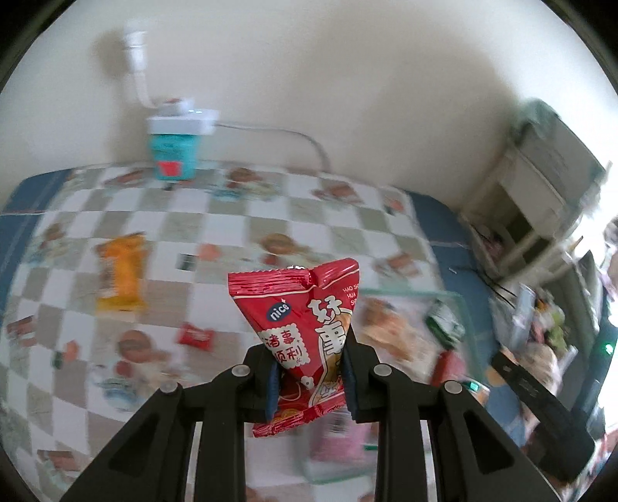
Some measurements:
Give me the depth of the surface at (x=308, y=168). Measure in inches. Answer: 18.6 inches.
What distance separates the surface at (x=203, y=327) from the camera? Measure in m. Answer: 0.250 meters.
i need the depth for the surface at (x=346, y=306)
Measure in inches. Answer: 3.6 inches.
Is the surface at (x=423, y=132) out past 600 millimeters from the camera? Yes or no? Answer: No.
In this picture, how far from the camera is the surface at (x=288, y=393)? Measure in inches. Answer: 3.7 inches.
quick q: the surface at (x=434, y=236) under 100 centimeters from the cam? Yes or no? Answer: Yes.
